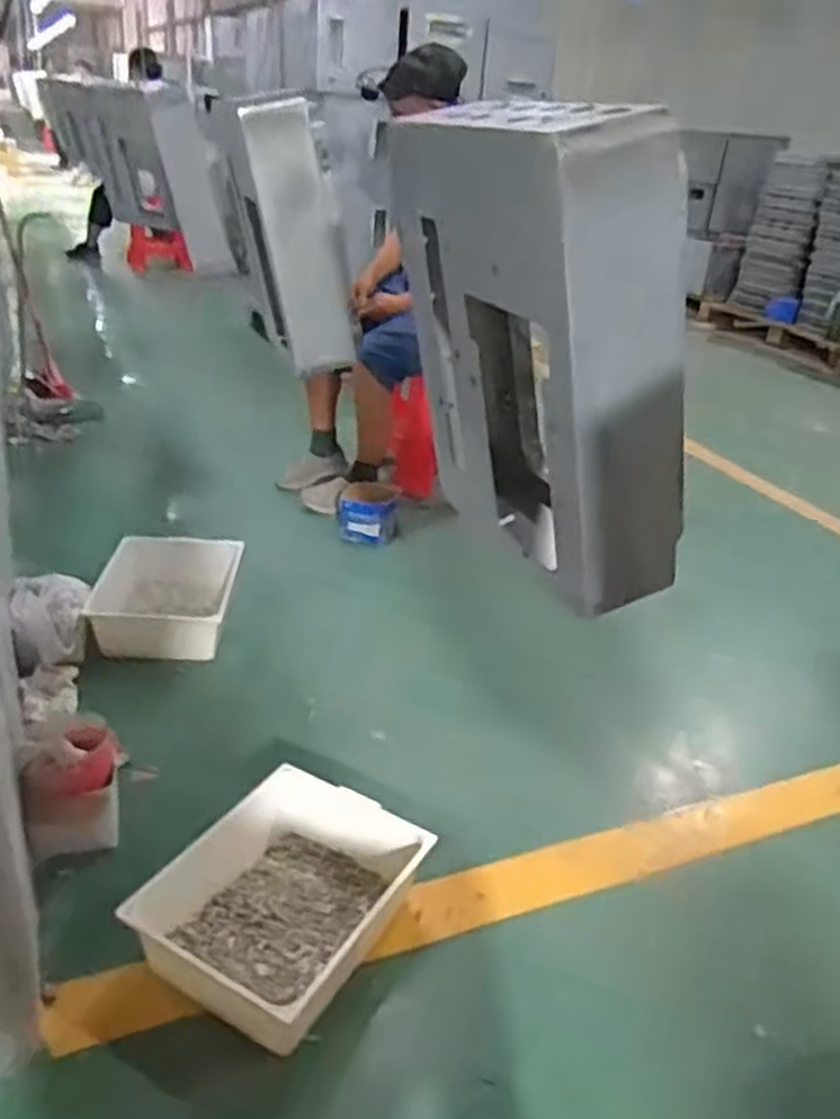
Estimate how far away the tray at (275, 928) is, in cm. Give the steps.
Opposite edges: (346, 786), (196, 1003)
Real size ≈ 37.0 cm
Size in pixels = sqrt((346 - 196)^2 + (1003 - 786)^2) = 264 px
Focal length ≈ 870 px
Depth = focal length * real size / size in pixels = 870 * 37.0 / 264 = 121.9 cm
